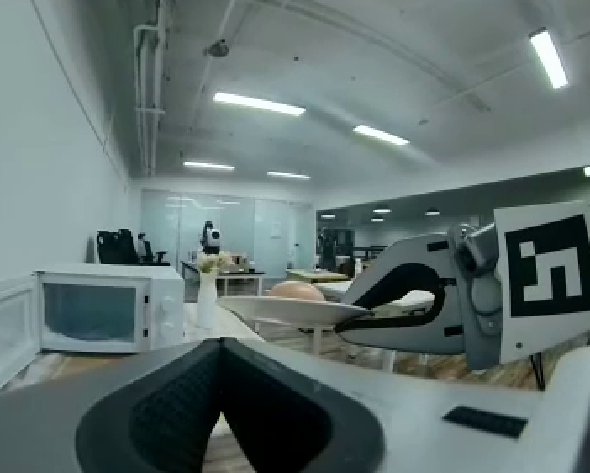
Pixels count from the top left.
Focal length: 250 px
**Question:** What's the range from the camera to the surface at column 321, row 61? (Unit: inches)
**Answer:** 126.9 in, roughly.

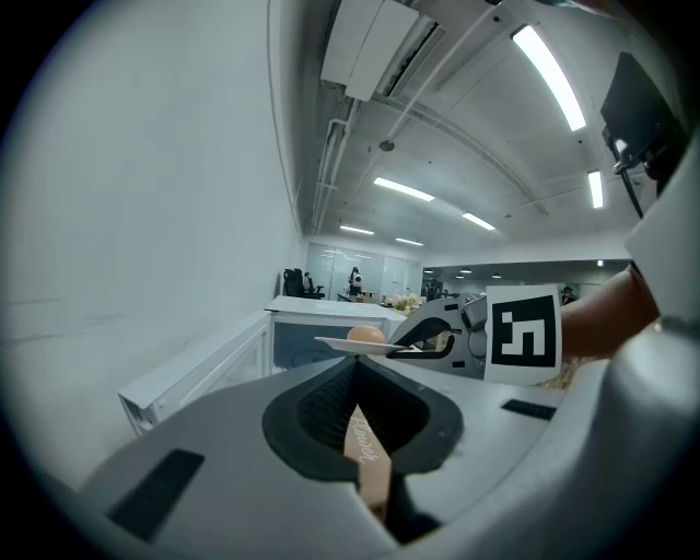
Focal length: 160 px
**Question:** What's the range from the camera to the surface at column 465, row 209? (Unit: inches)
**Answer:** 158.8 in, roughly.

